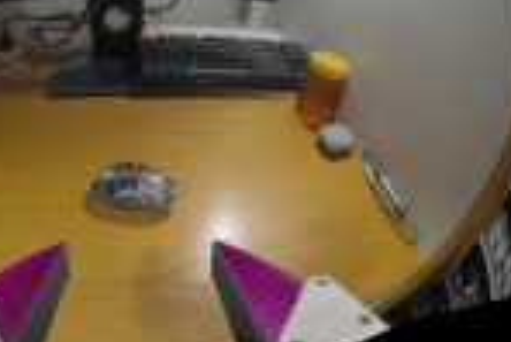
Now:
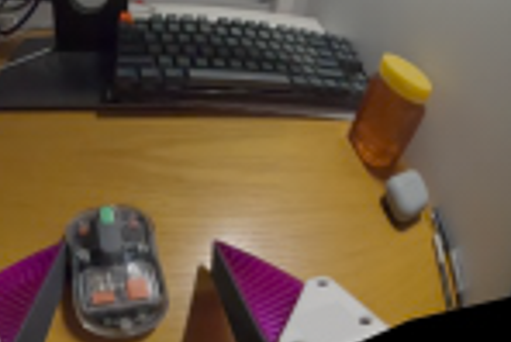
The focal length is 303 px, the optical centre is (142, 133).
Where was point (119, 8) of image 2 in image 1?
[137, 29]
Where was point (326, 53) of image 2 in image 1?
[279, 54]
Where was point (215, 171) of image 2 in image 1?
[204, 125]
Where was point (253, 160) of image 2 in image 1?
[227, 120]
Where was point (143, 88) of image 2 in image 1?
[158, 80]
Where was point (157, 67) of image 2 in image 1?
[166, 67]
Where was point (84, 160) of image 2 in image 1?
[126, 121]
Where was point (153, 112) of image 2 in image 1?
[164, 96]
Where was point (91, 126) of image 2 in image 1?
[126, 104]
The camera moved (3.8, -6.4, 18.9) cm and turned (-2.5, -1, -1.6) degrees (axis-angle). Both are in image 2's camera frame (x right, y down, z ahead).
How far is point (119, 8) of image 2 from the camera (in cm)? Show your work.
Match in image 1: (137, 29)
Lens distortion: too large to triangulate
Depth: about 37.7 cm
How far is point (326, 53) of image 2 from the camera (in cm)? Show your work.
Match in image 1: (279, 54)
Lens distortion: too large to triangulate
Depth: about 34.8 cm
